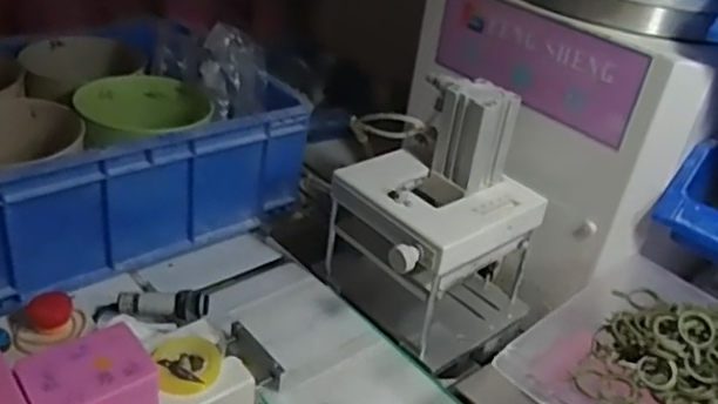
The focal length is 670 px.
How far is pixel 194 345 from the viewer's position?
0.455 meters

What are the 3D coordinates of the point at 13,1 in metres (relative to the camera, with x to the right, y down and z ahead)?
(-0.531, -0.307, 1.026)

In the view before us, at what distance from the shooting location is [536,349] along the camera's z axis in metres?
0.418

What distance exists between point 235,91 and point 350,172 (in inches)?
5.45

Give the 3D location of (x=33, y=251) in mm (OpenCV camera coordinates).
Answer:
(-252, 39, 517)

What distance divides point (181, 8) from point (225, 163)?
64.7 centimetres

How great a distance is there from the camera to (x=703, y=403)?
1.241 ft

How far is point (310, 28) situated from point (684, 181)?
0.742 m

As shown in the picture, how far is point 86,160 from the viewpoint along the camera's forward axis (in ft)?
1.665

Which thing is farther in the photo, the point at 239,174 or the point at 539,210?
the point at 239,174

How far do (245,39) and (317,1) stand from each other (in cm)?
51.3

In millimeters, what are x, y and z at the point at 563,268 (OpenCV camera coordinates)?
(176, 57, 573)

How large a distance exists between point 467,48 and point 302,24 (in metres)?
0.582

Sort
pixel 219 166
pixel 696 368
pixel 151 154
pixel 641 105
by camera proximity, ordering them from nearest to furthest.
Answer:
pixel 696 368, pixel 641 105, pixel 151 154, pixel 219 166

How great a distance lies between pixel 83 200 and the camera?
1.715 ft

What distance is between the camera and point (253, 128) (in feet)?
1.957

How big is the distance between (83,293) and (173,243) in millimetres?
86

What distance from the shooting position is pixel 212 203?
2.010 ft

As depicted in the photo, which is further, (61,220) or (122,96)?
(122,96)

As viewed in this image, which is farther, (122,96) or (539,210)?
(122,96)

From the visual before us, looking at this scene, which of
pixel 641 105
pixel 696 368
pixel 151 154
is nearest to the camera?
pixel 696 368

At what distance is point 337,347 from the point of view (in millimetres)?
522

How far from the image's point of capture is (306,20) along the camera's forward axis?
111.6cm
